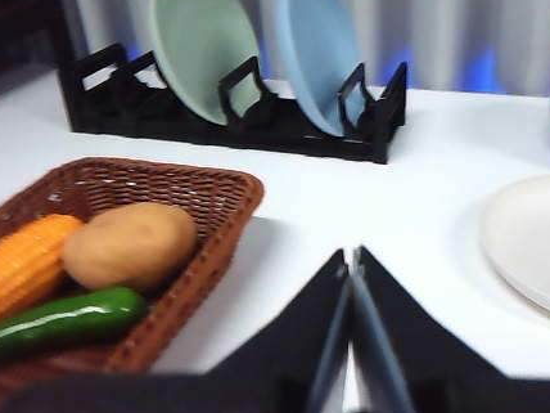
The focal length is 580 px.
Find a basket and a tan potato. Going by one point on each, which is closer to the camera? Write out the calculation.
Basket: at (175, 188), depth ≈ 49.4 cm
Tan potato: at (129, 246), depth ≈ 39.6 cm
Depths: 39.6 < 49.4
Closer to the camera: tan potato
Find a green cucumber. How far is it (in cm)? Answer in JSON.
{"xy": [41, 331], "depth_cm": 36.5}
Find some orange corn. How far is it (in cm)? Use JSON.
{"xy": [3, 275], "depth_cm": 38.5}
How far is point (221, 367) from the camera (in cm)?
8.2
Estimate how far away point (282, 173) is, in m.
0.62
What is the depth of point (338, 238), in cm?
51.3
